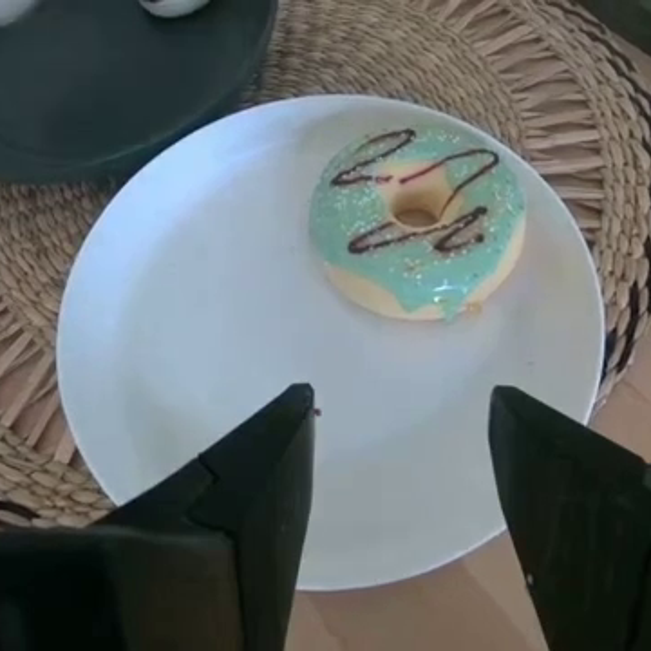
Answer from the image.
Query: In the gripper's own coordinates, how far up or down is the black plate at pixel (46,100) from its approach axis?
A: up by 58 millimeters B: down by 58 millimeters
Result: A: up by 58 millimeters
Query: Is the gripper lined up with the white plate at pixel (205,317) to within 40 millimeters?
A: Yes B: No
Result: B: No
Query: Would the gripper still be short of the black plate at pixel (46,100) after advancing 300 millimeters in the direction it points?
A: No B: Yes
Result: A: No
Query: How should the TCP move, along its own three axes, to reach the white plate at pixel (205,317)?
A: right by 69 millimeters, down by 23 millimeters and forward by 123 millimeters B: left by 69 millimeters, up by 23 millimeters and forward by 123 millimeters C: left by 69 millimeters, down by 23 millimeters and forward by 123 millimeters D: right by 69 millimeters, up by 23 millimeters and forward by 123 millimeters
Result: C: left by 69 millimeters, down by 23 millimeters and forward by 123 millimeters
